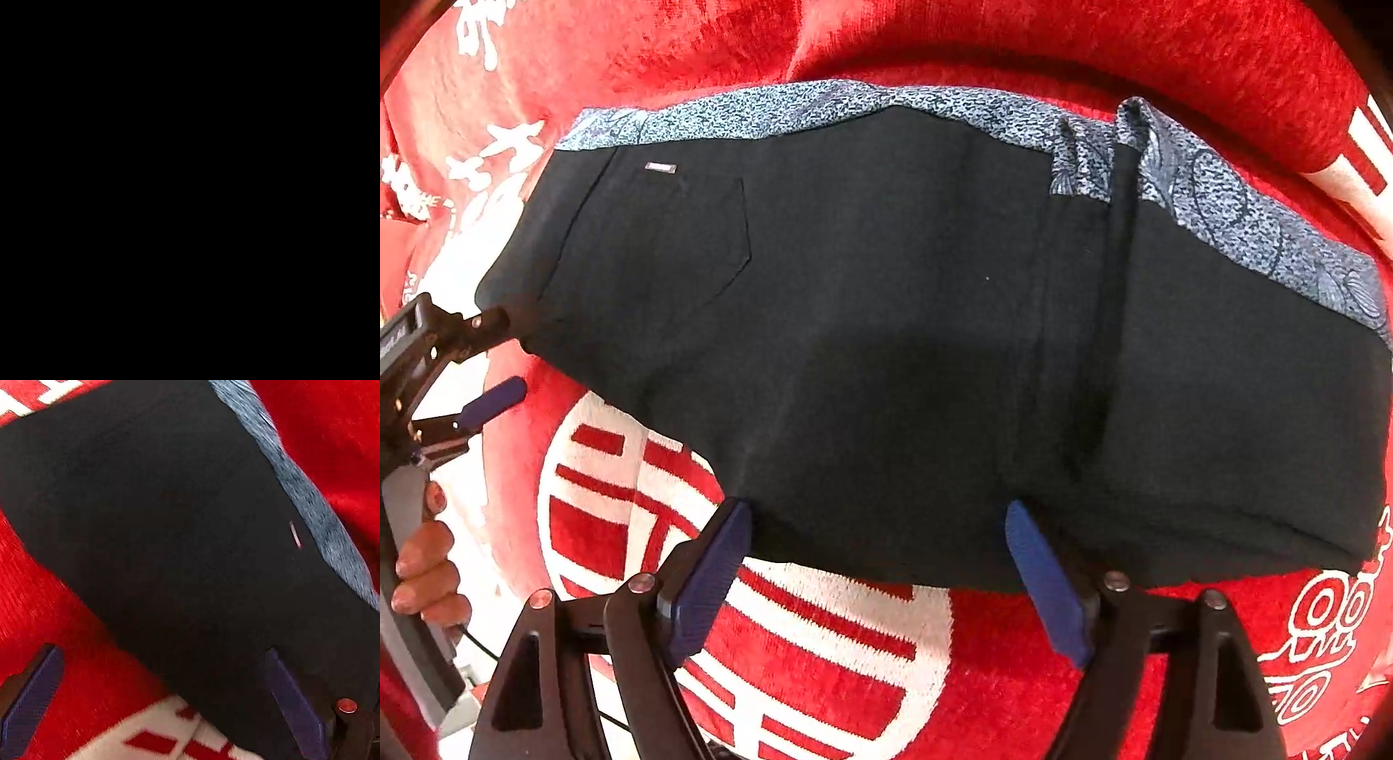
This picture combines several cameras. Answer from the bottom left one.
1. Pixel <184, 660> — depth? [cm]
14.9 centimeters or so.
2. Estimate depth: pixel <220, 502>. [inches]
Roughly 6.7 inches.
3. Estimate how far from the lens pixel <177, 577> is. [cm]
It's about 15.1 centimeters away.
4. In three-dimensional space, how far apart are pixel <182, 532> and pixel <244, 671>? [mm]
That's roughly 91 millimeters.
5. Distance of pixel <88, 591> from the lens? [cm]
12.9 centimeters, roughly.
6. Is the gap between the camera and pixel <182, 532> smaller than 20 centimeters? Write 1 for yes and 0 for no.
1
